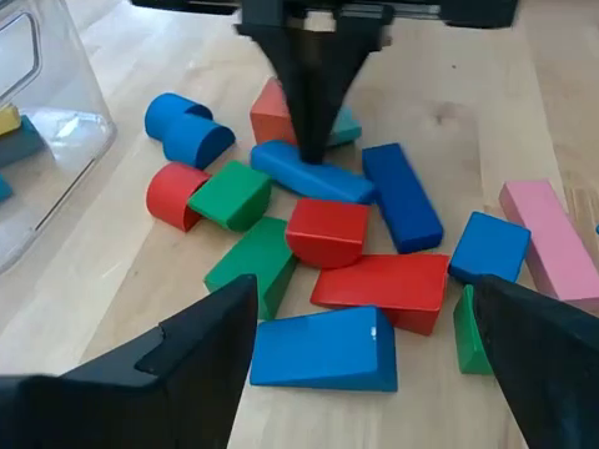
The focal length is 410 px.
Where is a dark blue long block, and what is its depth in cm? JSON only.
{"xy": [403, 201], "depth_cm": 22.1}
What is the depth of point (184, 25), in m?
0.387
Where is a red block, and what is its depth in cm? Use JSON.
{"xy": [394, 282], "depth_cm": 18.3}
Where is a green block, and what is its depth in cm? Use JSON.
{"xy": [260, 256], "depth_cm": 20.0}
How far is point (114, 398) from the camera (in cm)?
4.9
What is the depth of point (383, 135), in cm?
27.6
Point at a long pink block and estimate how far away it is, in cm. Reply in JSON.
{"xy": [567, 280], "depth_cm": 18.6}
